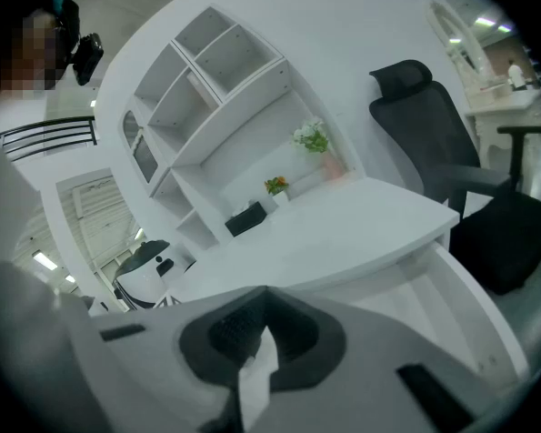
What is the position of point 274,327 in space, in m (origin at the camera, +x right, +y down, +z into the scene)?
(0.003, 0.088, 0.091)

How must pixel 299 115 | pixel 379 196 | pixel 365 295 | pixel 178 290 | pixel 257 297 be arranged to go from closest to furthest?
pixel 257 297 < pixel 365 295 < pixel 379 196 < pixel 178 290 < pixel 299 115

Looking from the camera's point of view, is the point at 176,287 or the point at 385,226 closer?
the point at 385,226

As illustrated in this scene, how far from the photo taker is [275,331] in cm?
9.0

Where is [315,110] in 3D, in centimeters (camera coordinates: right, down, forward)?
(19.0, -45.5, 49.0)

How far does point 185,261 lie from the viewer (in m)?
1.061

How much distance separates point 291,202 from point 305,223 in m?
0.320

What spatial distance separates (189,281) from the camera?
50.1 centimetres

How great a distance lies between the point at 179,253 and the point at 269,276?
45.03 inches

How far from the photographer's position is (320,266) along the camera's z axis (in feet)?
0.657

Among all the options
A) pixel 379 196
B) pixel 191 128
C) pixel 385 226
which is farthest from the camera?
pixel 191 128

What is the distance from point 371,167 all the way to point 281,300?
804 millimetres

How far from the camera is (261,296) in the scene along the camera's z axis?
93mm

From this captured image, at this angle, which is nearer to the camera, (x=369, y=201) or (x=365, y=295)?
(x=365, y=295)

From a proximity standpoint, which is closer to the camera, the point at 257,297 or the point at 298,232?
the point at 257,297

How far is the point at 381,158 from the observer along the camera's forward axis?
57.5cm

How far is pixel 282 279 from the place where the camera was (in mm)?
225

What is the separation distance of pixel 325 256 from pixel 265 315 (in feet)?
0.495

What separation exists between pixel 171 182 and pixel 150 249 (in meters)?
0.571

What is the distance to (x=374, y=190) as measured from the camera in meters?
0.305

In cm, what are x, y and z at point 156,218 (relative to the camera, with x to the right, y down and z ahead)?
(-111.1, 1.5, 111.8)

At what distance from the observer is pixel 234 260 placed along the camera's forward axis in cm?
44.2

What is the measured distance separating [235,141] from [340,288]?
2.676 ft
